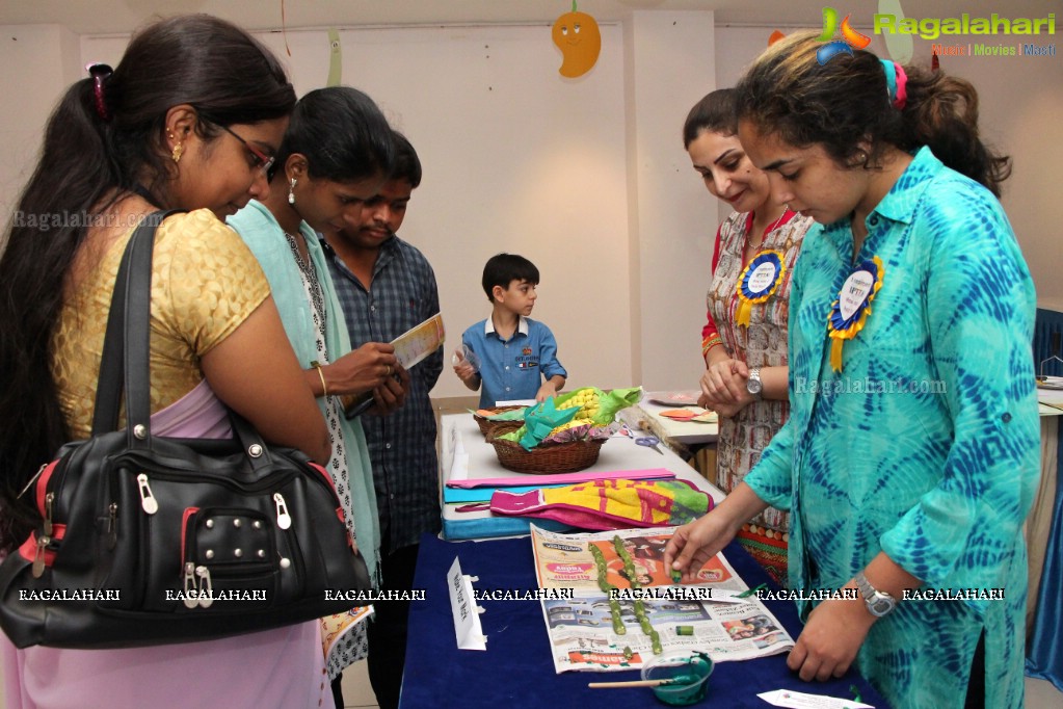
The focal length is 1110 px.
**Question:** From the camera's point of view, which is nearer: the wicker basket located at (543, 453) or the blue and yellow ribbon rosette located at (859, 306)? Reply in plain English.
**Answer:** The closer one is the blue and yellow ribbon rosette.

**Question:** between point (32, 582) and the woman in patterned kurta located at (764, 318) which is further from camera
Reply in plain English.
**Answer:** The woman in patterned kurta located at (764, 318) is the farther one.

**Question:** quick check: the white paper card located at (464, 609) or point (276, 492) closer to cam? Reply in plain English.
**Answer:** Point (276, 492) is closest.

